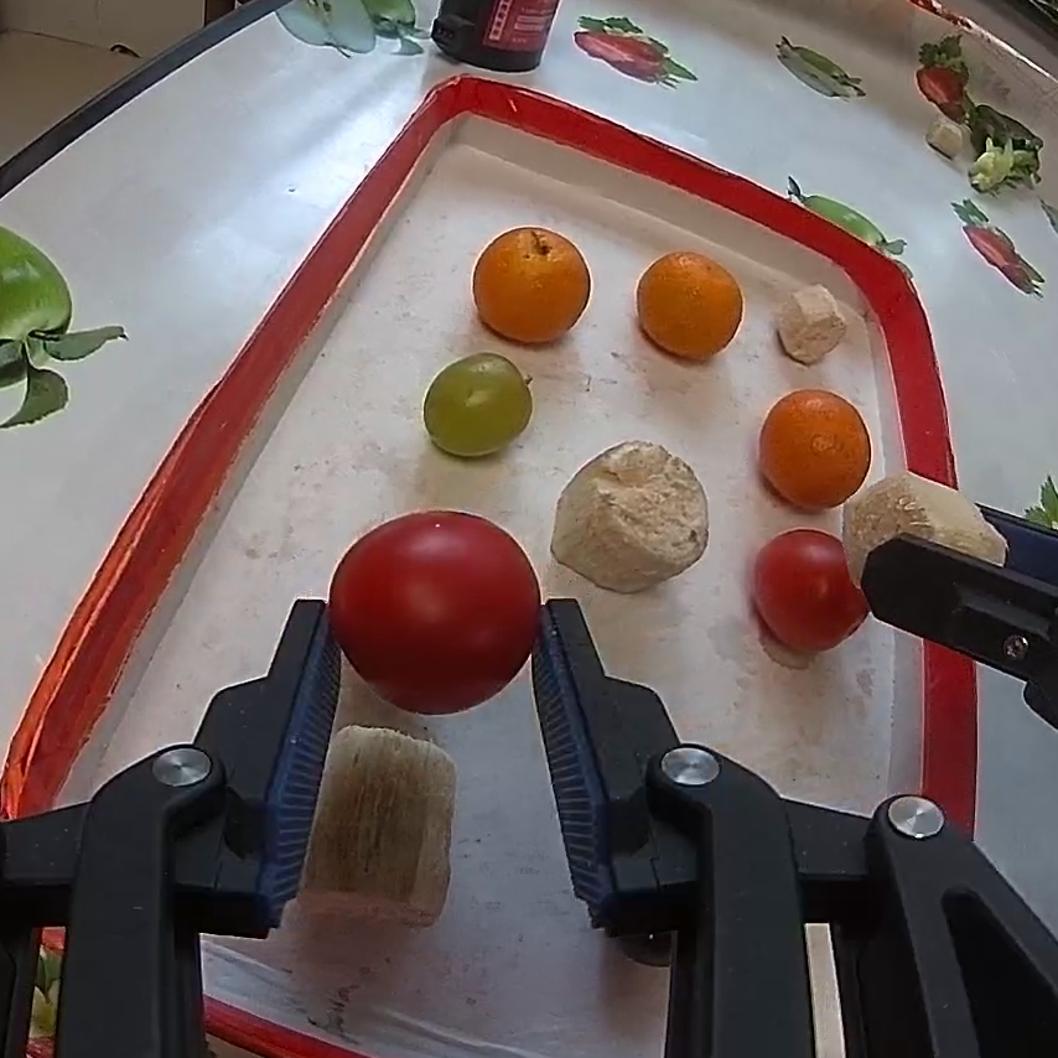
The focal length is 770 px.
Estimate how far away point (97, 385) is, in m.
0.193
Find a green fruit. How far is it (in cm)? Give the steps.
Pixel: (481, 403)
Opposite edges: (428, 430), (526, 381)
Apparent size = √((526 − 428)² + (430 − 381)²) = 110 px
Actual size ≈ 2.8 cm
Distance = focal length × actual size ÷ apparent size = 770 × 2.8 ÷ 110 = 19.6 cm
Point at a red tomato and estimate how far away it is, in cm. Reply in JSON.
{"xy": [432, 598], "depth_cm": 10.8}
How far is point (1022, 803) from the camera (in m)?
0.169
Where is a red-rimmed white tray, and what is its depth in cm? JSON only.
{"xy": [502, 1012], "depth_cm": 12.3}
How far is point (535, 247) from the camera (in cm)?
21.7
